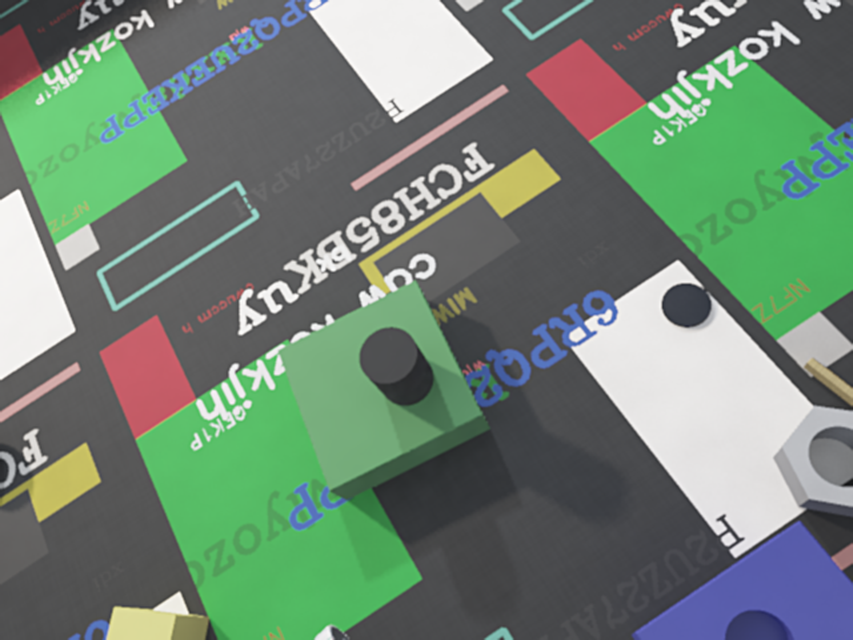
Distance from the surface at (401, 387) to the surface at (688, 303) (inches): 5.7
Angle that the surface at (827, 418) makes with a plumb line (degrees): 90
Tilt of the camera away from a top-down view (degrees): 26
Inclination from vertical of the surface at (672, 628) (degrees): 90
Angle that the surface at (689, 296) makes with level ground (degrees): 0
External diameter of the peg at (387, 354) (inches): 1.0
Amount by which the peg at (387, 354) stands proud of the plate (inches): 1.3
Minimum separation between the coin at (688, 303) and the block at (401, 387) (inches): 3.9
